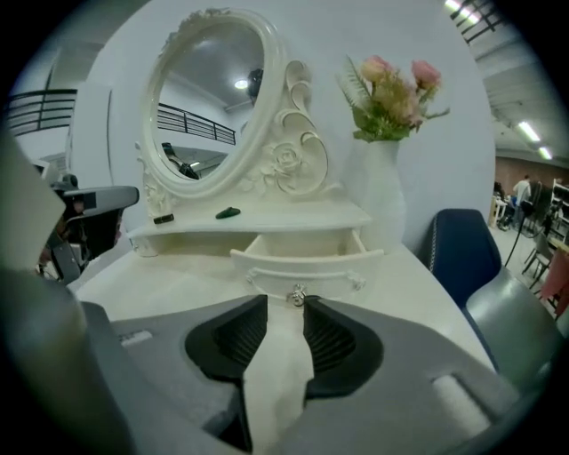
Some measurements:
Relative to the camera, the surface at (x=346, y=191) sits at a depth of 27.3 centimeters.
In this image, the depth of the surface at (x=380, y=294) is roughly 15.4 centimeters.
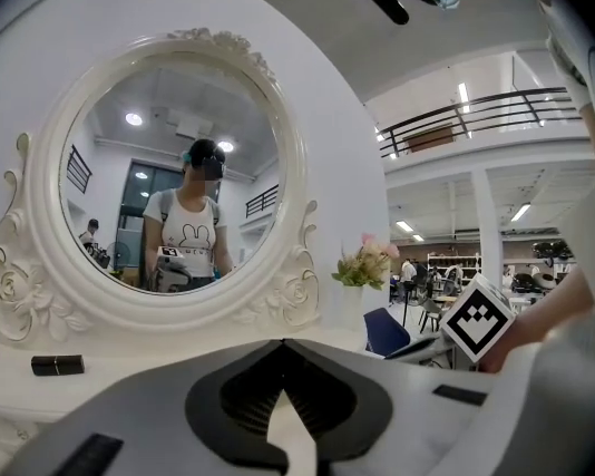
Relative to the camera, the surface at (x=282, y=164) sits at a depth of 41.8 centimeters.
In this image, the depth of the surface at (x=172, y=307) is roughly 19.5 centimeters.
